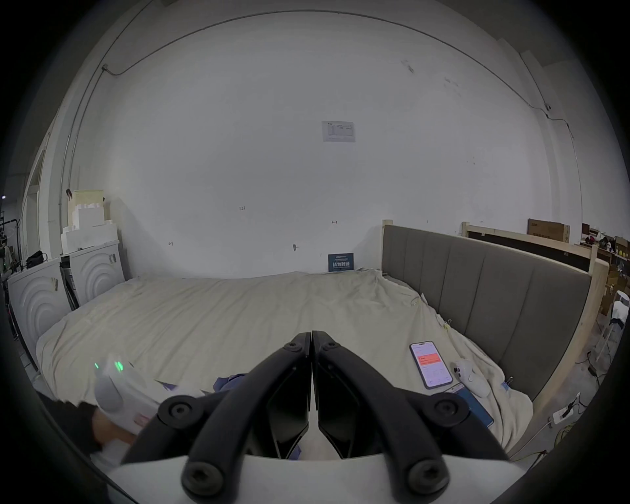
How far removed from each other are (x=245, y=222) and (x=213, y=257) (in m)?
0.353

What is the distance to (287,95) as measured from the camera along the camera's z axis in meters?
1.004

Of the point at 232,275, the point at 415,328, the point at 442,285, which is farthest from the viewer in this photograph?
the point at 232,275

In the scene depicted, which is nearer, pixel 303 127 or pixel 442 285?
pixel 442 285

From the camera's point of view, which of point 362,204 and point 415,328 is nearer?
point 415,328

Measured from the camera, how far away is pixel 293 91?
0.997m

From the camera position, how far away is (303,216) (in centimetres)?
119.3

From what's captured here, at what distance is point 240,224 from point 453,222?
1.663 m

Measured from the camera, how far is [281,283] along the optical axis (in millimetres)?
1058

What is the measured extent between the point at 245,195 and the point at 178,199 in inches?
21.26

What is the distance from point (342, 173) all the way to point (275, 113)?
0.640 meters

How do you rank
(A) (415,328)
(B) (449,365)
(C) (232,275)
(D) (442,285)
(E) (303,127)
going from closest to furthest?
(B) (449,365)
(A) (415,328)
(D) (442,285)
(E) (303,127)
(C) (232,275)

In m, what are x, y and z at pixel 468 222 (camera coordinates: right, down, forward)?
(1.344, -0.267, 1.264)

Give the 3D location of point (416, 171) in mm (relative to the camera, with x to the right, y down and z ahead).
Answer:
(757, -603, 1175)

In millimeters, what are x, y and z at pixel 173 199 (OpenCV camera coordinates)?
(-1050, -395, 1085)

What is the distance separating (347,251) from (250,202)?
728mm

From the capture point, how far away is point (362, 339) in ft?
1.717

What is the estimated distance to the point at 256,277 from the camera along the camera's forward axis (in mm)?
1166

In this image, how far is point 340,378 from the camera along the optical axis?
6.6cm

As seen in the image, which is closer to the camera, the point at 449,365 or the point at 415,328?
the point at 449,365

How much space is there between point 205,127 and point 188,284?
1.113m

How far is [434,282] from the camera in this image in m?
0.604

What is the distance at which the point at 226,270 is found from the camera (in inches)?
48.22
